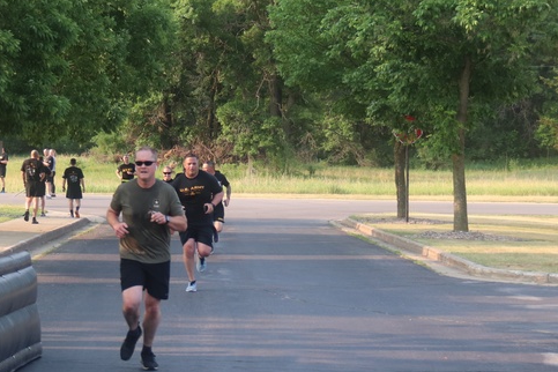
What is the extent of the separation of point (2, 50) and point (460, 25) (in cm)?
1024

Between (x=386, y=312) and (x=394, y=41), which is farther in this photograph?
(x=394, y=41)

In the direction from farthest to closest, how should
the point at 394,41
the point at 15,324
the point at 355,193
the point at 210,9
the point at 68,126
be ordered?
the point at 210,9 > the point at 355,193 > the point at 68,126 > the point at 394,41 > the point at 15,324

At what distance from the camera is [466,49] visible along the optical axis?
2898cm

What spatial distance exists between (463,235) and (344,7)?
6.56m

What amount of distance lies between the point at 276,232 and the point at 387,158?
47.5 meters

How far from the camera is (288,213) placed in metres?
41.7

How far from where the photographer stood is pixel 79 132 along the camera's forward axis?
36.2 metres

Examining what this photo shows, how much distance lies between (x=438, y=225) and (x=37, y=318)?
22218 millimetres

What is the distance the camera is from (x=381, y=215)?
38673 millimetres

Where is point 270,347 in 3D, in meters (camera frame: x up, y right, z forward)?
(-1.57, -0.08, 12.19)

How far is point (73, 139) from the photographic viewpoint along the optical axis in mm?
39259

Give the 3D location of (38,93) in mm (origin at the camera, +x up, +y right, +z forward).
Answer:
(1932, -4992, 25765)

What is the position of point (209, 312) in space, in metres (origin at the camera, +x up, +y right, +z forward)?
(-1.51, -0.83, 14.93)

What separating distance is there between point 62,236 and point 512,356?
1890 centimetres

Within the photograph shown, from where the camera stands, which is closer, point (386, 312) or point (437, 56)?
point (386, 312)

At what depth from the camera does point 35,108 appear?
25861 millimetres

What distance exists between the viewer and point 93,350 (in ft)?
39.0

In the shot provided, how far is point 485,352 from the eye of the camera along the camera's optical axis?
12069mm

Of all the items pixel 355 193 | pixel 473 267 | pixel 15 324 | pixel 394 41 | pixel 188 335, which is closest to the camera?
pixel 15 324

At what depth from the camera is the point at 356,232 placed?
32440mm

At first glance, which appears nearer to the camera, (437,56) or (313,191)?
(437,56)

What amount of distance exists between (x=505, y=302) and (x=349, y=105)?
66.6 feet
